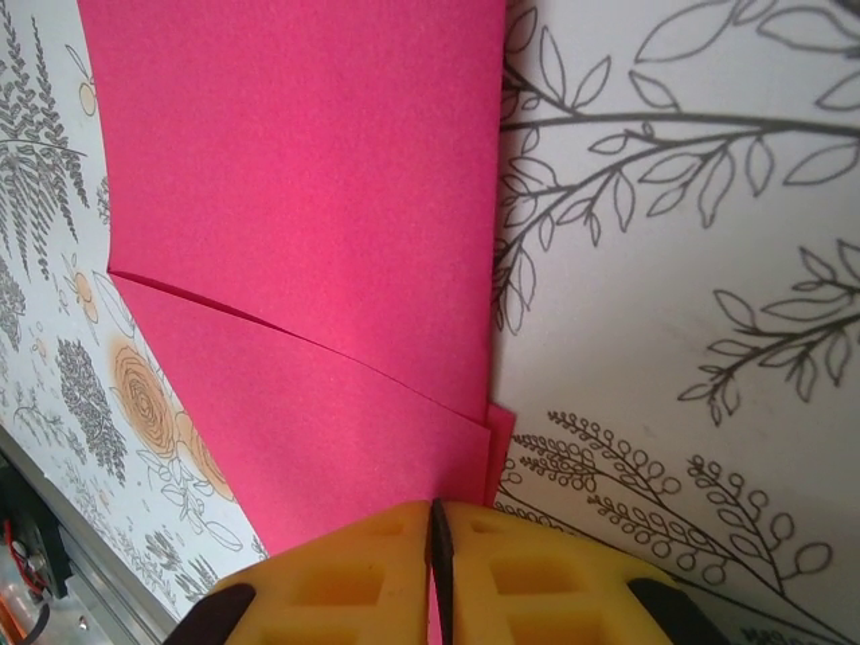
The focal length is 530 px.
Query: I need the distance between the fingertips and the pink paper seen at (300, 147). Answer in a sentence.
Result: That's about 6.9 centimetres.
